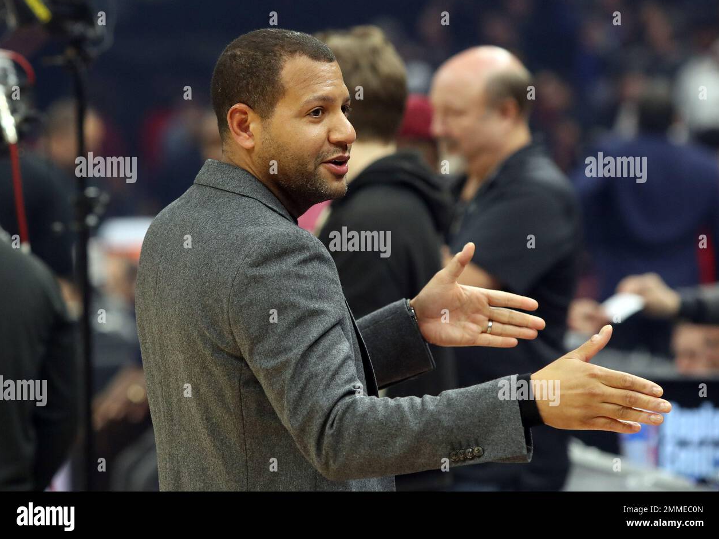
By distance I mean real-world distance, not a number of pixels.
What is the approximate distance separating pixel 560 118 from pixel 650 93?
24.3 ft

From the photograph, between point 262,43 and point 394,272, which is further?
point 394,272

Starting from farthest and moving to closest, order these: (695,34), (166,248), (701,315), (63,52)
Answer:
(695,34), (701,315), (63,52), (166,248)

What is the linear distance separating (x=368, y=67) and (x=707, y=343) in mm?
3637

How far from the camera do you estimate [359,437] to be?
311cm

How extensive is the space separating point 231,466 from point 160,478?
0.37m

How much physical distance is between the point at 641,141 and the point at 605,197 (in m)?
0.35

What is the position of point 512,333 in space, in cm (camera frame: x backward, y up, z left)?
(-396, -12, -28)

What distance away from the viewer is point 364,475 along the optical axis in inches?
125

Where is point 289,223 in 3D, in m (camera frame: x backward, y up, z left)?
(-3.43, 0.07, 0.11)

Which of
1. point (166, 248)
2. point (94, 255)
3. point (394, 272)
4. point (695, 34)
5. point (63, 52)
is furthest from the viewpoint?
point (695, 34)

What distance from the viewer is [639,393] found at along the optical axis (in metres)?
3.07

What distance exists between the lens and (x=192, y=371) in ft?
11.1

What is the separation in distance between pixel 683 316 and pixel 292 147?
453cm

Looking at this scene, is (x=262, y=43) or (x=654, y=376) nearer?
(x=262, y=43)

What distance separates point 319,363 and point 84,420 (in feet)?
9.96

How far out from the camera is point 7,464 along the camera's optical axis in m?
5.50

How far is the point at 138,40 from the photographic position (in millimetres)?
20437

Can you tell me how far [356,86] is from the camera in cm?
580

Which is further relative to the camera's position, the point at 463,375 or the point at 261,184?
the point at 463,375

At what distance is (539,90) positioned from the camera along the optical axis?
18.2 m

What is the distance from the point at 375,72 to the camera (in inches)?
230

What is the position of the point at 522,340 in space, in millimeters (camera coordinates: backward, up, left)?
(-6656, -222, -512)
